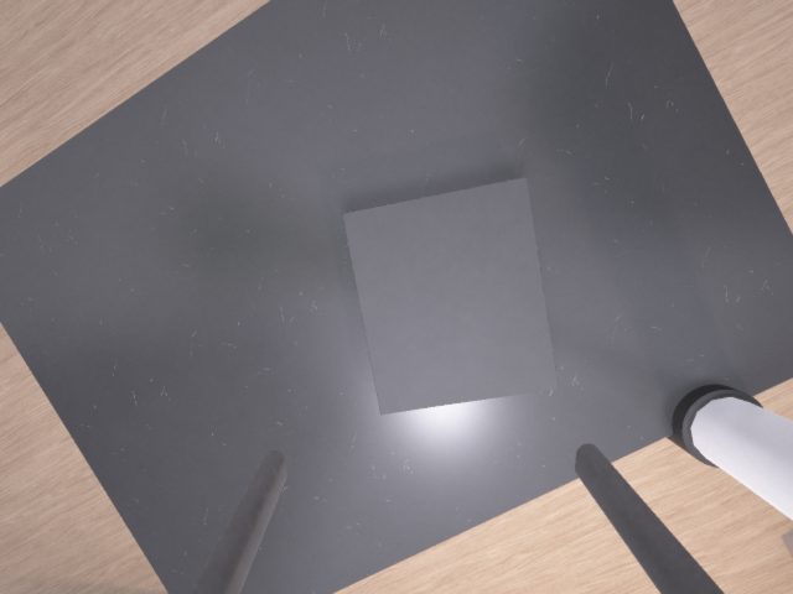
<question>What three-part shift, in the hand's frame, reaches the spot at pixel (465, 173)?</question>
<answer>7 cm to the right, 12 cm up, 33 cm forward</answer>
<question>Which way is the box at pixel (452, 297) from the gripper, left or right?</question>
<answer>right</answer>
<question>With depth held fixed, what translation aligns the gripper with the spot at pixel (550, 207)?</question>
<answer>17 cm to the right, 8 cm up</answer>
<question>Measure how far the spot at pixel (271, 448) is from the gripper's fingertips.</question>
<answer>approximately 41 cm</answer>
<question>Along the viewing direction, how far away is the box?</question>
<answer>approximately 39 cm</answer>
